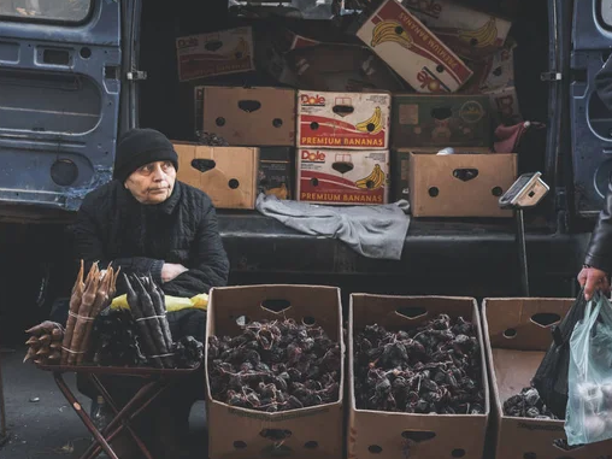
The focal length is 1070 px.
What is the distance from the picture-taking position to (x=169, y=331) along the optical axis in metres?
4.13

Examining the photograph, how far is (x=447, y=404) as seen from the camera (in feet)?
13.6

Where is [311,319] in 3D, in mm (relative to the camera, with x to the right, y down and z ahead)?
(25, 411, 4849)

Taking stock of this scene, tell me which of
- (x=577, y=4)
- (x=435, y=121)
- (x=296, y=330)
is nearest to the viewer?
(x=296, y=330)

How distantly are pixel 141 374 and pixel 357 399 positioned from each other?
866 mm

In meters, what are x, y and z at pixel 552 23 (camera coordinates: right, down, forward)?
(1.29, -1.08, 5.59)

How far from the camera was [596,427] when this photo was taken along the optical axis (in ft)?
11.3

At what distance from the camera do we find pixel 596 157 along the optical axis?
18.0 ft

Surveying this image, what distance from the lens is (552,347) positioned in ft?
12.4

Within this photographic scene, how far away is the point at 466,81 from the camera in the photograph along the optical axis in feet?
22.0

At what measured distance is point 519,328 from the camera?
15.6 ft

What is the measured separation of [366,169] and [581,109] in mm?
1375

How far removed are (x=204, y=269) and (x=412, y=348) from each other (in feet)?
3.37

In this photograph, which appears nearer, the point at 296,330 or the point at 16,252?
the point at 296,330

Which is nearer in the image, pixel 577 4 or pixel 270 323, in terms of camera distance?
pixel 270 323

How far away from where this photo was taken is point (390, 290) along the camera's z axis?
5937mm

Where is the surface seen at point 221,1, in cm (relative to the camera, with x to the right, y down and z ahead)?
(-61, -163, 762)

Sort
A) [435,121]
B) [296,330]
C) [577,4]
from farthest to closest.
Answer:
1. [435,121]
2. [577,4]
3. [296,330]

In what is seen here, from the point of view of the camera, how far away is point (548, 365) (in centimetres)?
375

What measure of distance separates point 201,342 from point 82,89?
5.94 feet

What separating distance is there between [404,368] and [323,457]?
1.74 feet

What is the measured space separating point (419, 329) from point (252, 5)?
4073mm

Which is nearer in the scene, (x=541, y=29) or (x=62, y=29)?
(x=62, y=29)
